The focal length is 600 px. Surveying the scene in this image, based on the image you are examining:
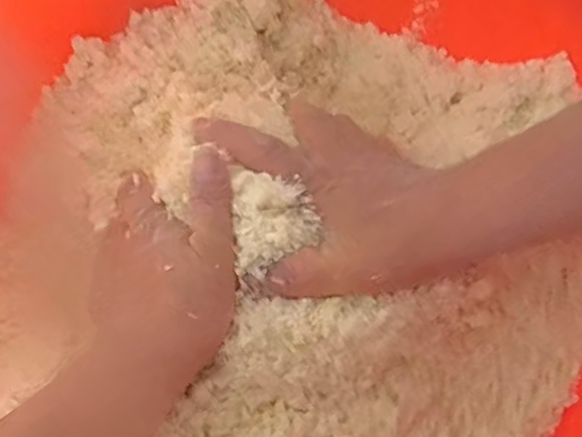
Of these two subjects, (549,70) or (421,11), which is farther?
(421,11)

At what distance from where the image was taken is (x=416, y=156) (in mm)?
384

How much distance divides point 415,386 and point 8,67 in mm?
341

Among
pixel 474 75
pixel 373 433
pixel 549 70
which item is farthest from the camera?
pixel 474 75

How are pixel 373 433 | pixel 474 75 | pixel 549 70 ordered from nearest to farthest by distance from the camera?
1. pixel 373 433
2. pixel 549 70
3. pixel 474 75

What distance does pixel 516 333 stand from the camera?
0.343 metres

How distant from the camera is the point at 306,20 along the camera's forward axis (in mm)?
451

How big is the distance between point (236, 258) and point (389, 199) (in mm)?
80

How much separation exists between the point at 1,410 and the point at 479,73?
356mm

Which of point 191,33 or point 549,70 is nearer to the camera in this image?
point 549,70

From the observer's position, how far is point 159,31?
0.438 meters

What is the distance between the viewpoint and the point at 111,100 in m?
0.416

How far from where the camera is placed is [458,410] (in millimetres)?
334

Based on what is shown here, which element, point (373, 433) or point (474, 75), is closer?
point (373, 433)

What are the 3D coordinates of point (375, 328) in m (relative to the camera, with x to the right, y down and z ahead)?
(0.040, 0.055, 0.291)

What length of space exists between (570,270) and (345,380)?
14.3cm

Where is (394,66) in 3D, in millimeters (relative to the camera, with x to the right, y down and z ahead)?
(70, -103, 440)

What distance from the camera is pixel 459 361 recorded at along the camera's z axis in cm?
33.8

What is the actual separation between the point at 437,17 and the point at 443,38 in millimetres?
15

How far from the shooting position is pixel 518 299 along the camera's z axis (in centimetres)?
34.5

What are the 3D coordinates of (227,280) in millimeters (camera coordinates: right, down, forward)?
(-31, 31, 288)

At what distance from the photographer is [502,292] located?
1.133ft

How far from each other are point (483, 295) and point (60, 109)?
0.321 metres
